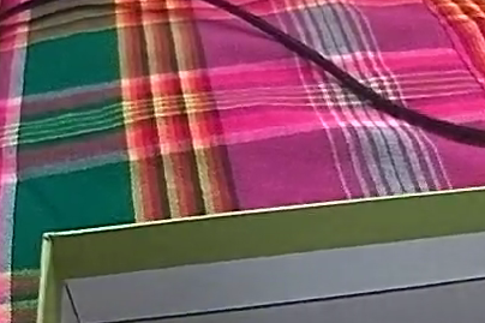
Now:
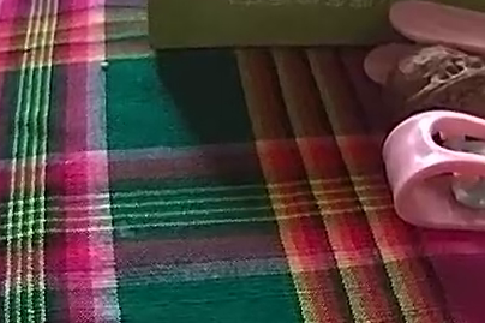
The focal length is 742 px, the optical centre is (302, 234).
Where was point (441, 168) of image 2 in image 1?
out of view
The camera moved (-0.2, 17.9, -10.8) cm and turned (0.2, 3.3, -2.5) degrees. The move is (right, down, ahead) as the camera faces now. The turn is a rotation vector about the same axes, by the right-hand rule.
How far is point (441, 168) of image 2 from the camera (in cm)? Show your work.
In image 1: out of view, so can't triangulate
Estimated depth ≈ 15.4 cm
